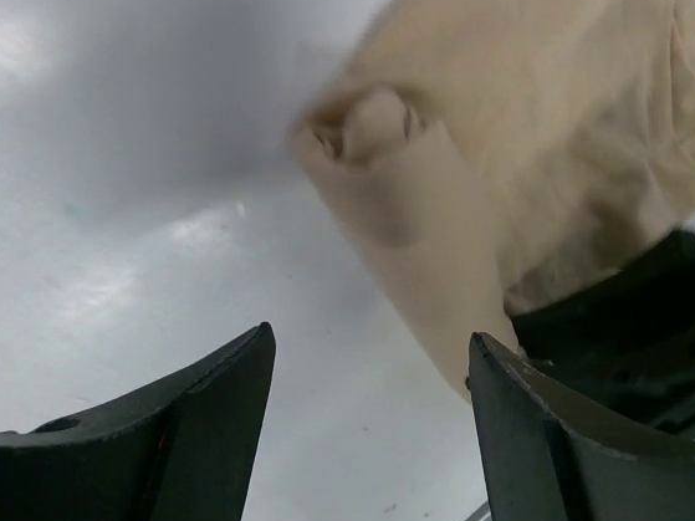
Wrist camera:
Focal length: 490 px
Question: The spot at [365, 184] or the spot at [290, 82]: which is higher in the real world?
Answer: the spot at [365, 184]

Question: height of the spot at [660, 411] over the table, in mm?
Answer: approximately 114 mm

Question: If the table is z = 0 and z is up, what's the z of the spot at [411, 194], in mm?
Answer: approximately 30 mm

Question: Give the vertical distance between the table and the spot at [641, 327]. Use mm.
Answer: approximately 78 mm

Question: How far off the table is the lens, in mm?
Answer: approximately 199 mm

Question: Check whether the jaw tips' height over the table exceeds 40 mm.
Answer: yes

